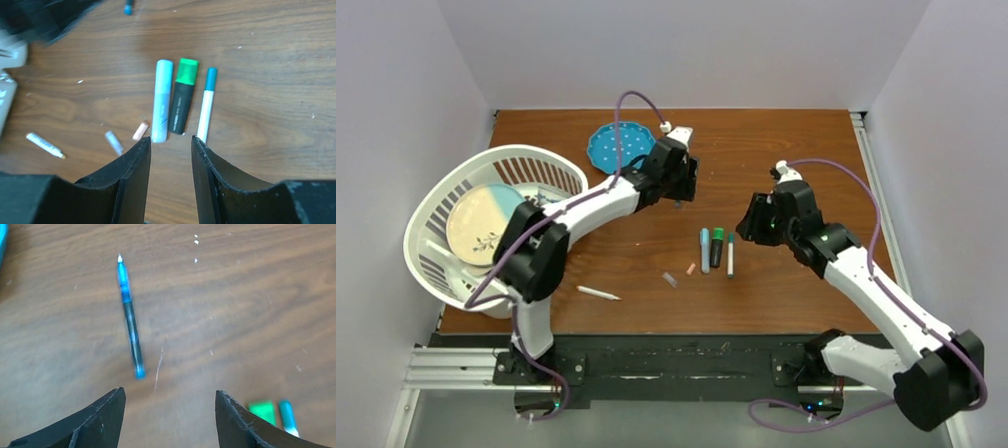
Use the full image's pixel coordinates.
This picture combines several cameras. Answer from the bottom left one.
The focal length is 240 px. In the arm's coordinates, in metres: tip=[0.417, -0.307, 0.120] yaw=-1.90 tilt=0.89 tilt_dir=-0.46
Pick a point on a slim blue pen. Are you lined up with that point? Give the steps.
Slim blue pen: pixel (128, 316)
Spot straight below the gripper: (157, 383)
Offset right in the picture ≈ -0.028 m
Offset up in the picture ≈ 0.064 m
Picture right, in the arm's axes = (cos(yaw), sin(yaw)) = (cos(-1.90), sin(-1.90)) = (-0.323, -0.946)
Picture up, in the arm's axes = (-sin(yaw), cos(yaw)) = (0.946, -0.323)
Move = offset right * picture right + offset up * picture up = -0.028 * (-0.323, -0.946) + 0.064 * (0.946, -0.323) = (0.070, 0.006) m
New position = tip + move = (0.417, -0.307) + (0.070, 0.006) = (0.487, -0.301) m
Distance to move = sqrt(0.070^2 + 0.006^2) = 0.070 m
Lined up (within 0.02 m)? 0.070 >= 0.02, so no
